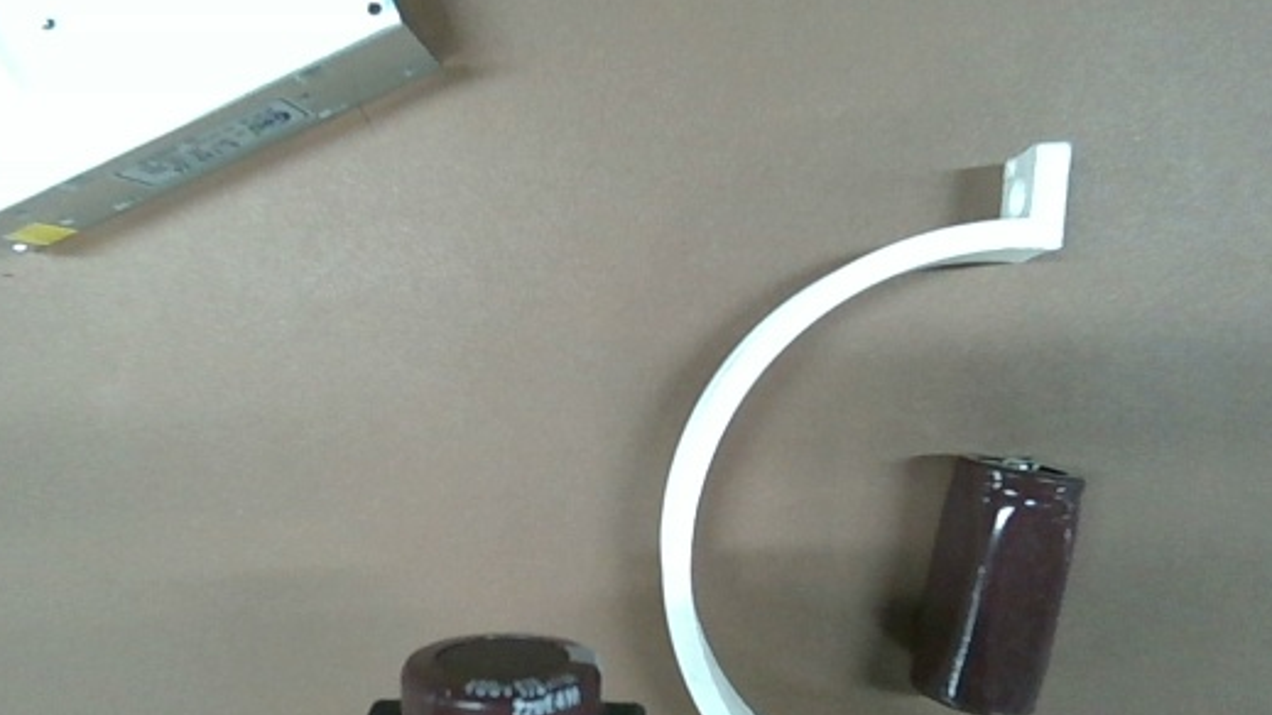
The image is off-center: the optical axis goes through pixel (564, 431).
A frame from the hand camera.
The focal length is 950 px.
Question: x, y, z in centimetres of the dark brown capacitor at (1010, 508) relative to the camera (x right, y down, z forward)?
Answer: (10.7, 1.8, 22.6)

